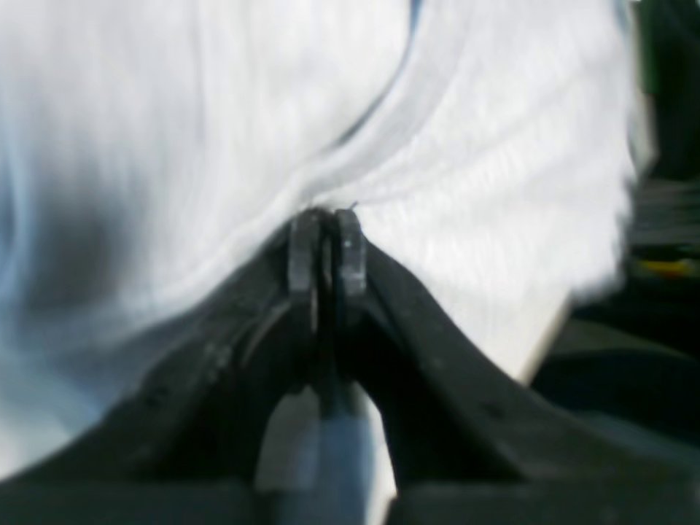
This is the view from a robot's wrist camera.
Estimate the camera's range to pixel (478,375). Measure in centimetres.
6.4
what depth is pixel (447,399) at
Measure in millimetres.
60
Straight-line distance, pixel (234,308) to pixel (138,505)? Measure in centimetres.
4.6
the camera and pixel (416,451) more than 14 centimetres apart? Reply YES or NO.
NO
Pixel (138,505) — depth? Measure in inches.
1.5
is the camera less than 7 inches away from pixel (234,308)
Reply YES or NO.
YES
